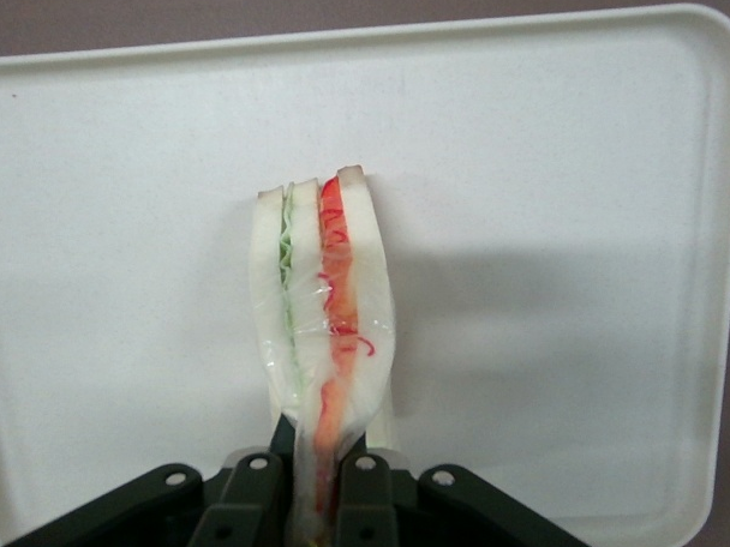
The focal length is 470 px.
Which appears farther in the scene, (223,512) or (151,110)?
(151,110)

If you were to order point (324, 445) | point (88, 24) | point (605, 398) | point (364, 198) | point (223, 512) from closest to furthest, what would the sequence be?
1. point (223, 512)
2. point (324, 445)
3. point (364, 198)
4. point (88, 24)
5. point (605, 398)

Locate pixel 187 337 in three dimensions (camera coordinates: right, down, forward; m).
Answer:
(-0.089, 0.032, 0.233)

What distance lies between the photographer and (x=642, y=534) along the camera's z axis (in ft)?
0.82

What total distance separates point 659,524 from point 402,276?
0.20 meters

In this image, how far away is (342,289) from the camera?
0.15 m

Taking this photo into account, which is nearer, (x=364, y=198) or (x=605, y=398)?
(x=364, y=198)

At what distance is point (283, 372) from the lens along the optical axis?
143 millimetres

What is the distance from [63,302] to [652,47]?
0.987 ft

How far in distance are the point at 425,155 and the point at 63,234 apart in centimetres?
17.8

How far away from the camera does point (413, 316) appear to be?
0.23 metres

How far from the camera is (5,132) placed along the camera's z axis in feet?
0.70

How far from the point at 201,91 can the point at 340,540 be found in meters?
0.20

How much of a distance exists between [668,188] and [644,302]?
55mm

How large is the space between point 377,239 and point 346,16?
0.11 metres

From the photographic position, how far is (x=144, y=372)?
237 mm

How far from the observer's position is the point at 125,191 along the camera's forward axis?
21.9 centimetres

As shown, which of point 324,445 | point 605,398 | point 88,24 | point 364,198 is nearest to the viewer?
point 324,445

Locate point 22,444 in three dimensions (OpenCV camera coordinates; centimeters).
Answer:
(-18.4, 9.2, 24.5)

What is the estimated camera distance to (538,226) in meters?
0.22

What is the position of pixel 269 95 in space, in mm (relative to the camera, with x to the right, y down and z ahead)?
(-43, -81, 211)

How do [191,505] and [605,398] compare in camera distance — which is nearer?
[191,505]

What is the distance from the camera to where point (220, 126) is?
0.21 meters
